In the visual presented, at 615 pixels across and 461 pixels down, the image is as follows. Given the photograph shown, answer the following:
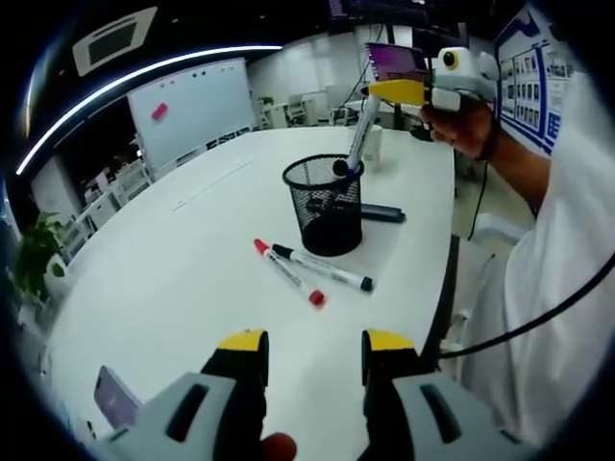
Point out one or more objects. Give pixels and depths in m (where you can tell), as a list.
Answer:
- whiteboard [197, 106]: 0.981 m
- phone [115, 396]
- white table [183, 279]: 0.250 m
- white marker [357, 134]: 0.187 m
- black-capped marker [322, 267]: 0.220 m
- red-capped marker [288, 272]: 0.220 m

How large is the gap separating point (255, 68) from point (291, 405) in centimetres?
675.9

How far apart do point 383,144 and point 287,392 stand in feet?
2.084

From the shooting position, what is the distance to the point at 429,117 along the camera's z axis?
188 millimetres

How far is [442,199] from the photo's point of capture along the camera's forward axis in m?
0.300

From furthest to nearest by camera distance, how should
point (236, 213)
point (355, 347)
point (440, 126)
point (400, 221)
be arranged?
1. point (236, 213)
2. point (400, 221)
3. point (440, 126)
4. point (355, 347)

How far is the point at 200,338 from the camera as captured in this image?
0.177 m

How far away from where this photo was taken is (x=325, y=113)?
440.1cm

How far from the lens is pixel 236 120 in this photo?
4.126 ft

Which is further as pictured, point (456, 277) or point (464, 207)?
point (464, 207)

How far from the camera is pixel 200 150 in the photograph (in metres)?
1.136

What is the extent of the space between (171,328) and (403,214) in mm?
353

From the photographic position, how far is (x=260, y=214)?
0.343 meters

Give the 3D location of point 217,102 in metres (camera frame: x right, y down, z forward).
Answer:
(-0.686, -0.926, 1.078)

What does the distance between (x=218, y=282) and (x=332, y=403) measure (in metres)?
0.197

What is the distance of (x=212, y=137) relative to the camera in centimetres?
117.3

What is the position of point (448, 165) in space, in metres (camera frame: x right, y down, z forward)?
(0.332, -0.170, 0.404)

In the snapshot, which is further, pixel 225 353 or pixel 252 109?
pixel 252 109
